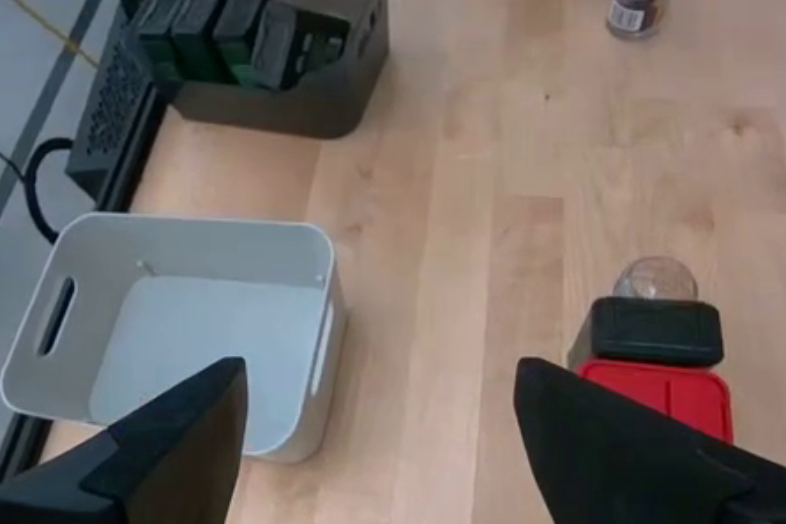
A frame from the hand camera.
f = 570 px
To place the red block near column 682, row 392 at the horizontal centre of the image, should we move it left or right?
left
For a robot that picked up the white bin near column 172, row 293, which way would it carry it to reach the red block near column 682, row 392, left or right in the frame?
right
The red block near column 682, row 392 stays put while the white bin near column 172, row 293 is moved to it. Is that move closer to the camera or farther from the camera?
closer
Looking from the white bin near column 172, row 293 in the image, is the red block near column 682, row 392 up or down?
down
